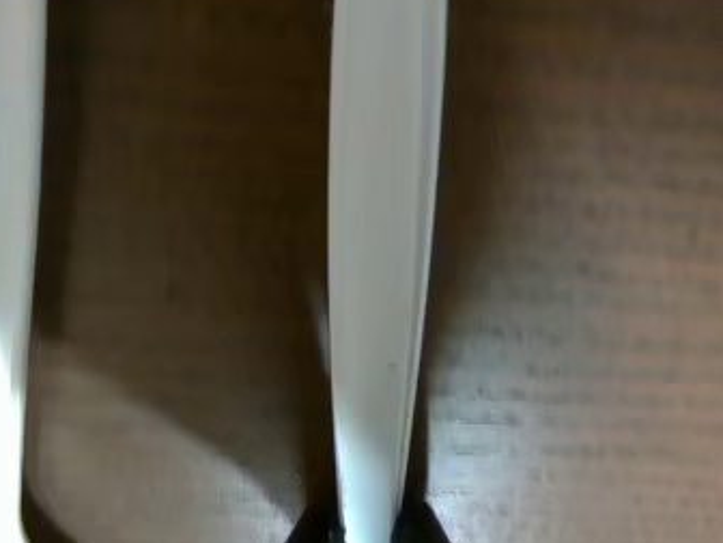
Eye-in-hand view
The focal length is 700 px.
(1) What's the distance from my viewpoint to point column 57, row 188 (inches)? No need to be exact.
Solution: Around 3 inches.
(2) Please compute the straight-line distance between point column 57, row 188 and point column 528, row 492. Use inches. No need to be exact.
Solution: Around 3 inches.
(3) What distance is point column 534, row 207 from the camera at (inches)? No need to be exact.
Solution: Around 3 inches.
